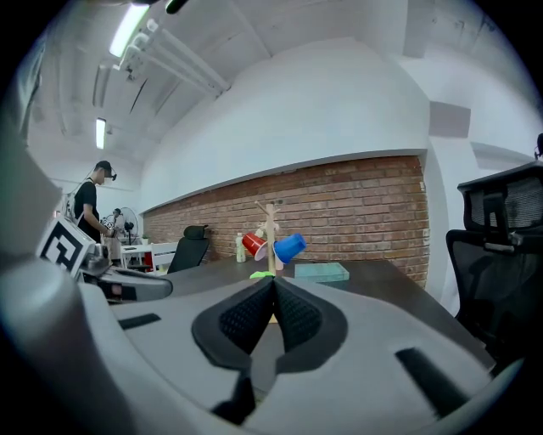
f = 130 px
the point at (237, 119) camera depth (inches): 43
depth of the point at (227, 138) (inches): 45
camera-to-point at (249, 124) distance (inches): 40
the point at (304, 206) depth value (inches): 36
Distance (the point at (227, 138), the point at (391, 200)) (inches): 58
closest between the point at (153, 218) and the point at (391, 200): point at (391, 200)
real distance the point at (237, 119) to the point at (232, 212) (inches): 38
